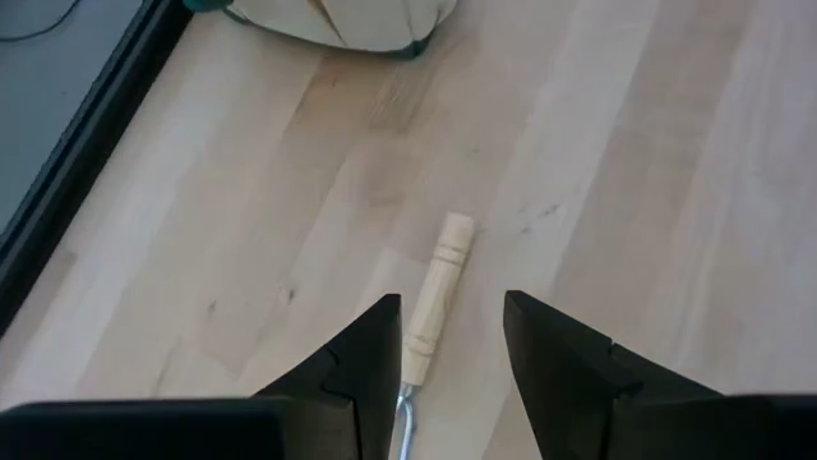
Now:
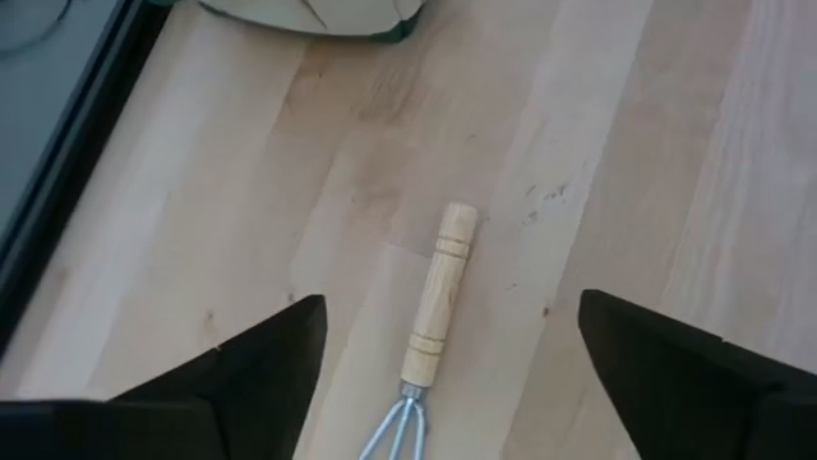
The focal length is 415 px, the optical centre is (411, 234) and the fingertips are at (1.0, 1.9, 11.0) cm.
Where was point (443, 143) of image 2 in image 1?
[447, 156]
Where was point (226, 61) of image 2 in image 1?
[243, 67]
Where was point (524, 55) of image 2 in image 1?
[527, 78]
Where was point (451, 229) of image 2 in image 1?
[449, 238]
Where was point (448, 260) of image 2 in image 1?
[445, 266]
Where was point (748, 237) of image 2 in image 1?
[726, 257]
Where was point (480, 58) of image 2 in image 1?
[487, 78]
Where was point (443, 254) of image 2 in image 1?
[441, 261]
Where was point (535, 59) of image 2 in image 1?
[537, 83]
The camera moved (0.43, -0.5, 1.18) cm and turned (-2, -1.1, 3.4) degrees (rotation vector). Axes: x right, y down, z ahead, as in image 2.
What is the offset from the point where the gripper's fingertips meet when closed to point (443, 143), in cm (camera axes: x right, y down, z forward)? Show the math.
Same point in image 1: (447, 156)
Lens distortion: small
With the camera's turn undone = (447, 156) rotated by (2, 1.1, -3.4) degrees = (450, 138)
Parallax in x = 450 - 443 = 7 px, too small to triangulate
Depth by eye ~ 23.3 cm
Right of the camera = (x - centre x) * depth / focal length = (443 - 411) * 23.3 / 415 = 1.8 cm
Down from the camera = (y - centre y) * depth / focal length = (143 - 234) * 23.3 / 415 = -5.1 cm
From the fingertips = (right, down, depth) - fingertips = (1.8, -5.1, 23.3) - (1.0, 1.9, 11.0) = (0.8, -7.0, 12.3) cm
Between the fingers? no
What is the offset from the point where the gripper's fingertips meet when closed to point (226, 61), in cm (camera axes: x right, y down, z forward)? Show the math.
Same point in image 1: (243, 67)
Lens distortion: small
With the camera's turn undone = (243, 67) rotated by (2, 1.1, -3.4) degrees = (240, 61)
Parallax in x = 240 - 226 = 14 px
Pixels from centre = 240 - 411 = -171 px
Depth = (focal length * move right - pixels from centre * move ahead) / parallax = (415 * 0.43 - (-171) * 1.18) / 14 = (178.45 - (-201.78)) / 14 = 380.23 / 14 = 27.2 cm
Right of the camera ~ -12.2 cm
Down from the camera ~ -11.4 cm
From the fingertips = (right, down, depth) - fingertips = (-12.2, -11.4, 27.2) - (1.0, 1.9, 11.0) = (-13.2, -13.3, 16.2) cm
Between the fingers? no
